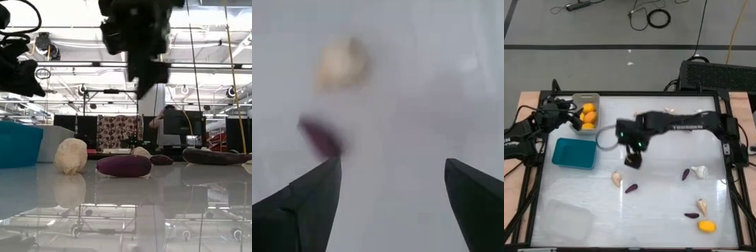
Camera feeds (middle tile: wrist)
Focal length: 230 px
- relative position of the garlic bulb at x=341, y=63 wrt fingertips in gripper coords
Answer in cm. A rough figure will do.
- left: 4 cm / up: 4 cm / forward: 14 cm
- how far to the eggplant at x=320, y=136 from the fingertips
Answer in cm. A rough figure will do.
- 14 cm
